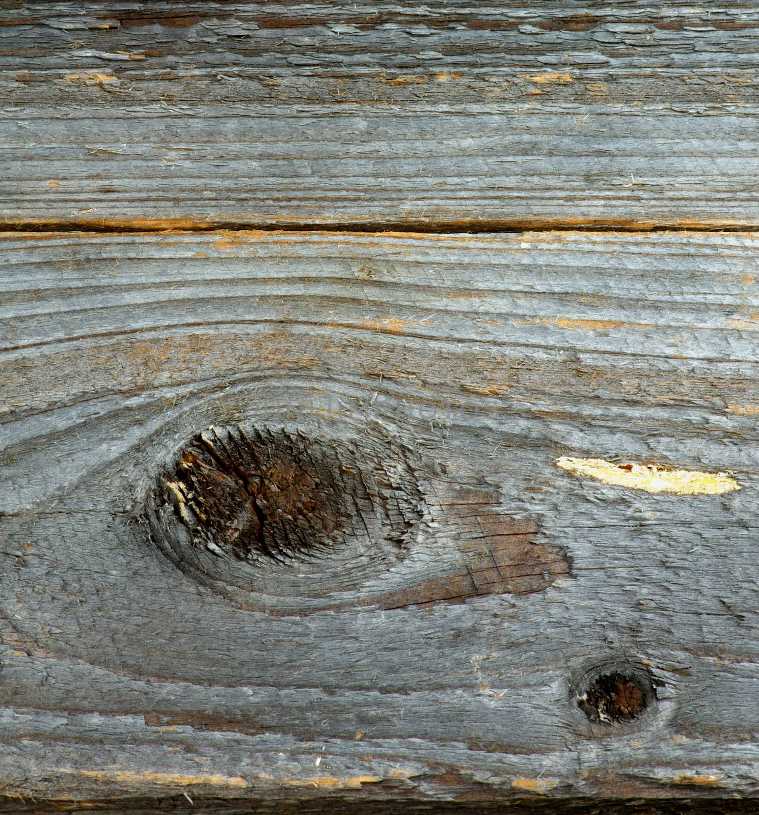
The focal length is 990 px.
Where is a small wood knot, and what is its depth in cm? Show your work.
Position in the image: (616, 694)
Opposite edges: (577, 700), (653, 687)
Span in the image = sqrt((653 - 577)**2 + (700 - 687)**2) = 77 px
True span ~ 1.5 cm
Distance = focal length * true span / span in the image = 990 * 1.5 / 77 = 19.3 cm
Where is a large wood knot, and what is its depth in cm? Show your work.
Position in the image: (285, 513)
Opposite edges: (148, 516), (420, 511)
Span in the image = sqrt((420 - 148)**2 + (516 - 511)**2) = 272 px
True span ~ 5.3 cm
Distance = focal length * true span / span in the image = 990 * 5.3 / 272 = 19.3 cm
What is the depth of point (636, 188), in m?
0.203
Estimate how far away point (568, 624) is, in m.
0.192
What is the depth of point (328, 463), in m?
0.194
